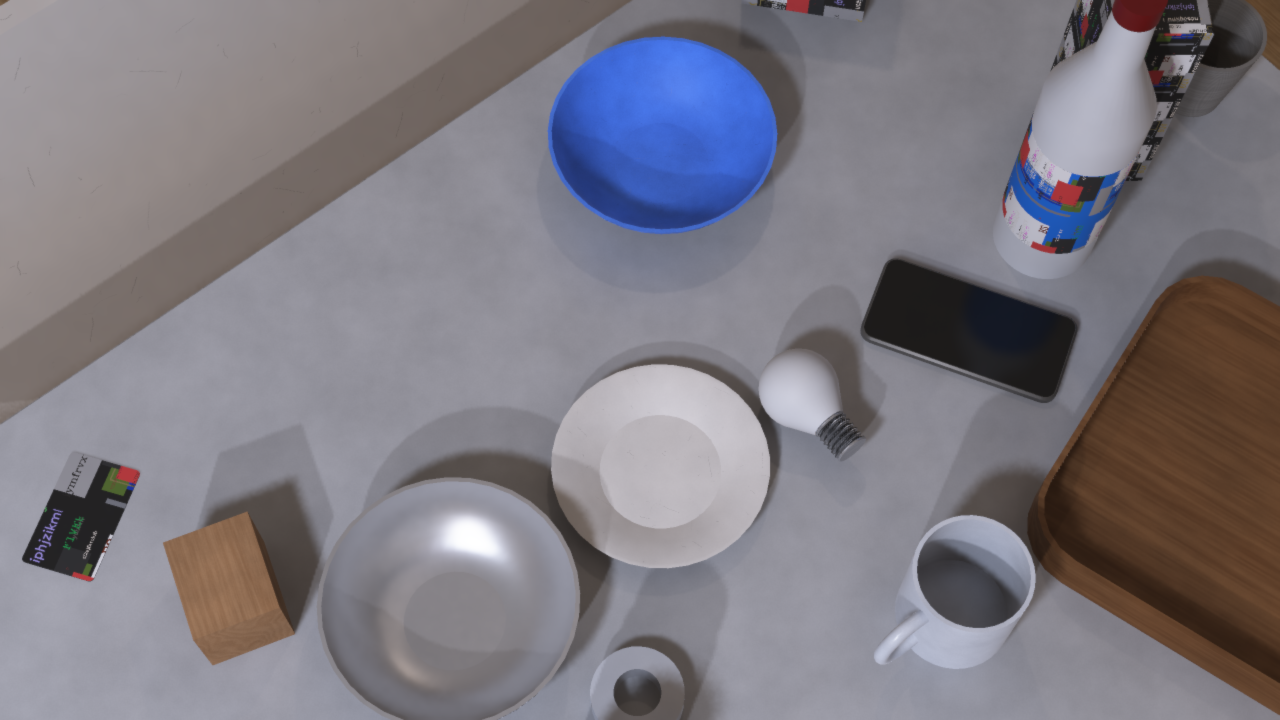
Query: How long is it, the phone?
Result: Looks like 0.5 ft.
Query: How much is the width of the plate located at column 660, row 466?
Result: Close to 0.5 ft.
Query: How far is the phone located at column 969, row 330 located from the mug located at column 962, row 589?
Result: I get 0.6 ft.
